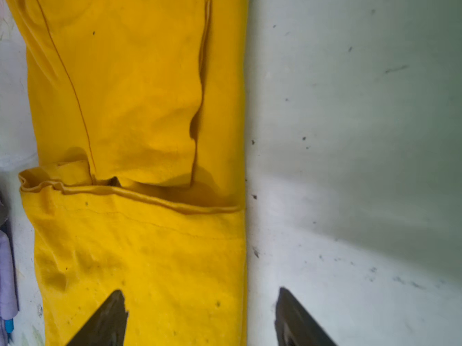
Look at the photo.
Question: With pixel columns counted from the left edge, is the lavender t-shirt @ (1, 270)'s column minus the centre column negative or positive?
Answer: negative

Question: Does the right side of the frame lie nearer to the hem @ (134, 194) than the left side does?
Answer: no

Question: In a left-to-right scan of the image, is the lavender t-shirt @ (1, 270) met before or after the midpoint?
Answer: before

